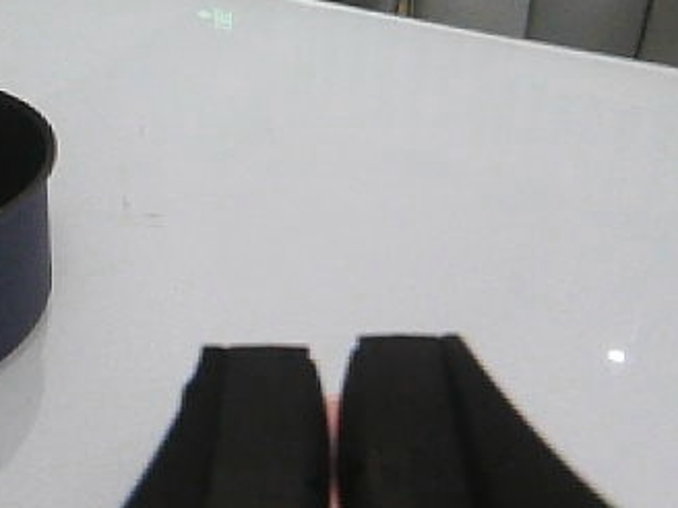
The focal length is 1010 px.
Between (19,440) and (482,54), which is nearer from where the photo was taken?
(19,440)

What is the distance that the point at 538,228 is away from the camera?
1.932ft

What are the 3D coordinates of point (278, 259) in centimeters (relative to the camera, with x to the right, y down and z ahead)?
(-3.3, 0.3, 54.5)

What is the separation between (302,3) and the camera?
876 millimetres

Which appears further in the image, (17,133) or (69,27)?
(69,27)

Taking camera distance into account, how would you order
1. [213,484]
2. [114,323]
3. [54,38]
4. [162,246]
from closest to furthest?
1. [213,484]
2. [114,323]
3. [162,246]
4. [54,38]

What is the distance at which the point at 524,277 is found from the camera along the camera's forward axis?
547mm

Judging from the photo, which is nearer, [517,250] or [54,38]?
[517,250]

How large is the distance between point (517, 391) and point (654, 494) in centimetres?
7.3

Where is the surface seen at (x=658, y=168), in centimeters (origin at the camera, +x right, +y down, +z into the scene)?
(20.7, -5.6, 66.0)

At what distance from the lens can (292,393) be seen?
0.335 feet

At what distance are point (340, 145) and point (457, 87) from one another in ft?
0.445

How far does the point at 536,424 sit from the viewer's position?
0.455m

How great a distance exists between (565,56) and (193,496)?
2.516 feet

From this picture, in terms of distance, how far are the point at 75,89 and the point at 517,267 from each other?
1.126 feet

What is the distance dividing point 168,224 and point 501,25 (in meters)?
0.582

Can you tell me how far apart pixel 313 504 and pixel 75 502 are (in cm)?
33.8

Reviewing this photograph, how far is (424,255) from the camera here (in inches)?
22.00

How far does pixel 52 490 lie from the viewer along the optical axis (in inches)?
15.95

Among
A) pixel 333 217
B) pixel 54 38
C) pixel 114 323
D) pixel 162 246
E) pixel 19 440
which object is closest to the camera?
pixel 19 440

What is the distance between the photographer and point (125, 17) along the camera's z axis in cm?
82.0

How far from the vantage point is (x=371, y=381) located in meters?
0.107

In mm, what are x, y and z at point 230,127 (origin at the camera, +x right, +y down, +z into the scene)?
(-73, -85, 671)
